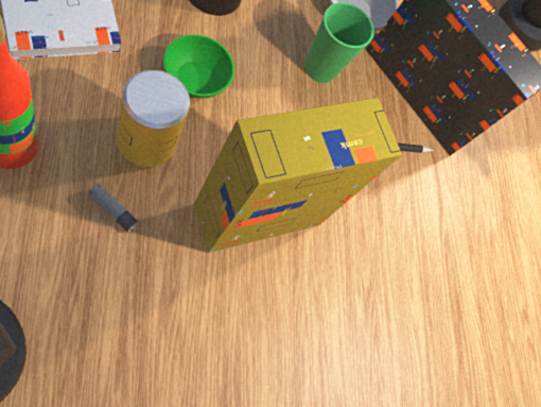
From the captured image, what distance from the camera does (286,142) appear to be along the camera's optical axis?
1.762 feet

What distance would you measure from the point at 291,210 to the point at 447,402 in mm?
323

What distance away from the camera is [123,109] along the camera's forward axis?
0.63m

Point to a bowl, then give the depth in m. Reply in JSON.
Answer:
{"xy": [199, 65], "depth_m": 0.794}

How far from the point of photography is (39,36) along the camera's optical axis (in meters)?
0.72

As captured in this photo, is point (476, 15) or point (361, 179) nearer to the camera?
point (361, 179)

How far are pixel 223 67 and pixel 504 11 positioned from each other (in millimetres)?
527

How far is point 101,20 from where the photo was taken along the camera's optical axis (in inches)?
29.72

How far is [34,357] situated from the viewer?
0.61 m

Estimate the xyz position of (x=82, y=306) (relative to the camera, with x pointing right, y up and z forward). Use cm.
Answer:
(-20.8, -11.4, 64.0)

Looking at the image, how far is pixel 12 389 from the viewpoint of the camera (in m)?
0.58

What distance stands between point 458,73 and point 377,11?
0.683ft

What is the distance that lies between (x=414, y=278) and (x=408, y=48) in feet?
1.06

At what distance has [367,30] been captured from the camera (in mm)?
788

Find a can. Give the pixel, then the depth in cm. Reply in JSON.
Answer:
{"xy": [151, 117], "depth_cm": 62.5}

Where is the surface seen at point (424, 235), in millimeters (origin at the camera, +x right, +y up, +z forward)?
(214, -44, 810)

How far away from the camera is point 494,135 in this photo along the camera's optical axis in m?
0.92
